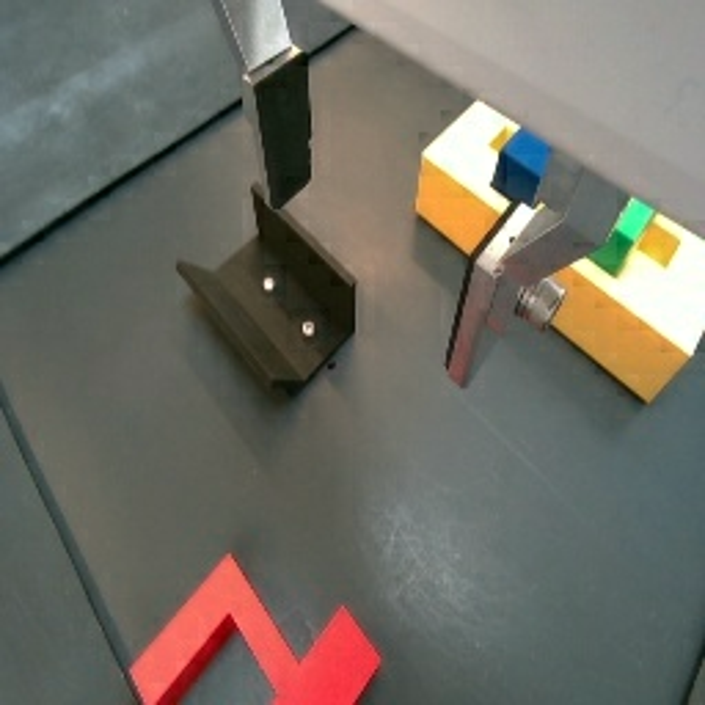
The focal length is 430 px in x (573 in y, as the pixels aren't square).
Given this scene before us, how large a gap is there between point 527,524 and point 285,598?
16.7 cm

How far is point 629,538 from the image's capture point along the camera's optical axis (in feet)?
0.943

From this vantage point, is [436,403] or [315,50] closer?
[436,403]

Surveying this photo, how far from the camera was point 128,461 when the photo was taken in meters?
0.312

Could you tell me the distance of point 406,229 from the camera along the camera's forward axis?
1.346 ft

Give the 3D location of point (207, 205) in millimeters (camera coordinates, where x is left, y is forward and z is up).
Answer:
(136, 426, 110)

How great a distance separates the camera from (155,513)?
296 mm

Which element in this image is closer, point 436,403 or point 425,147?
point 436,403

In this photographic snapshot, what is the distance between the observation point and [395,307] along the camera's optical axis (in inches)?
14.64

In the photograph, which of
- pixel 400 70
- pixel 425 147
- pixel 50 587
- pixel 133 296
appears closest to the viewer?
pixel 50 587

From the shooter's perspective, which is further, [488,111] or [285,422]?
[488,111]

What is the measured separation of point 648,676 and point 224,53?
21.83 inches

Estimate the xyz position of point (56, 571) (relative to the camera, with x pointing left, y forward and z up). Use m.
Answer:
(0.180, 0.265, -0.103)

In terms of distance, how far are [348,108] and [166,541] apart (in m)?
0.388

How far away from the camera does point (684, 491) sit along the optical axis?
30.1 cm

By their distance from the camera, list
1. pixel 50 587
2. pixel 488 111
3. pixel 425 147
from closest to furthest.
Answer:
pixel 50 587 < pixel 488 111 < pixel 425 147

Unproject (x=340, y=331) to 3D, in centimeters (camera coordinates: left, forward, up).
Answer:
(0.4, 35.2, 1.2)

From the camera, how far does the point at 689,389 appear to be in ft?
1.100

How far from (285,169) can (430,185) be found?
0.784ft

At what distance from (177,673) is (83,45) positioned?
43.1 cm

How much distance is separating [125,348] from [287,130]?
0.253 m

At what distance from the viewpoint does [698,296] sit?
1.003 feet

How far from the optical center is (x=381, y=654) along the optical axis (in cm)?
25.9
